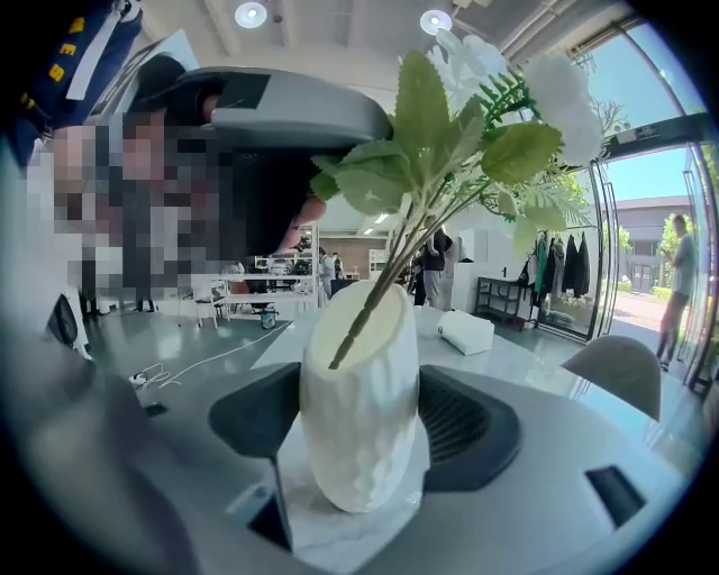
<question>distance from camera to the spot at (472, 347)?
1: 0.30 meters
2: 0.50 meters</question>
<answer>1</answer>
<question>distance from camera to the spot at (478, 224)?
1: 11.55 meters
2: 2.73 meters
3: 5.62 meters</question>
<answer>2</answer>
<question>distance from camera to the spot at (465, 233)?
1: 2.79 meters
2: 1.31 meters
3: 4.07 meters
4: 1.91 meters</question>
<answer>1</answer>
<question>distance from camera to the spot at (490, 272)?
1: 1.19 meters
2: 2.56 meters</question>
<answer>2</answer>
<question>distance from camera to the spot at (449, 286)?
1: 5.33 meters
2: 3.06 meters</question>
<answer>2</answer>
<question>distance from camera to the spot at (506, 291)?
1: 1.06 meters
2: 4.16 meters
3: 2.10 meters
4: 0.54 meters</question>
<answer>3</answer>
